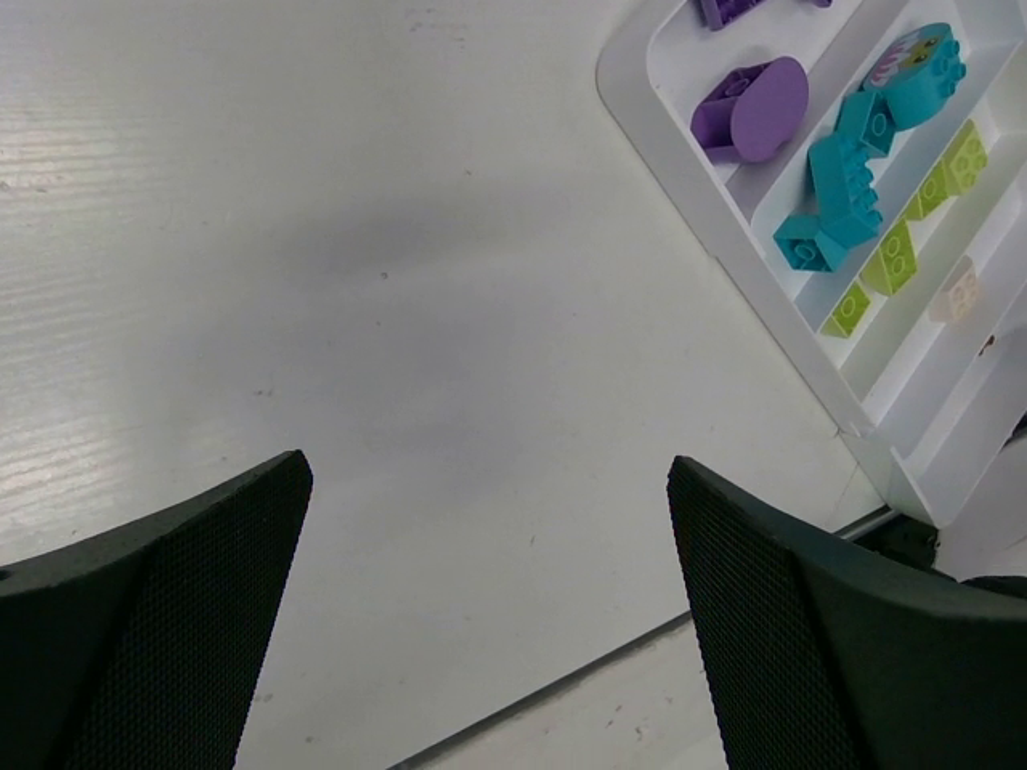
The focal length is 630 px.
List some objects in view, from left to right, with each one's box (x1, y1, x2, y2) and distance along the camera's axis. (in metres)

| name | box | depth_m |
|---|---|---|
| white plastic tray | [599, 0, 1027, 526] | 0.491 |
| purple toy block | [692, 56, 809, 164] | 0.331 |
| teal toy block | [773, 215, 849, 273] | 0.391 |
| teal toy block | [809, 133, 883, 249] | 0.364 |
| lime green toy block | [822, 282, 871, 338] | 0.418 |
| teal toy block | [836, 91, 897, 157] | 0.381 |
| lime green toy block | [860, 220, 918, 297] | 0.428 |
| teal toy block | [862, 22, 966, 132] | 0.370 |
| lime green toy block | [918, 162, 950, 220] | 0.431 |
| lime green toy block | [942, 120, 988, 196] | 0.439 |

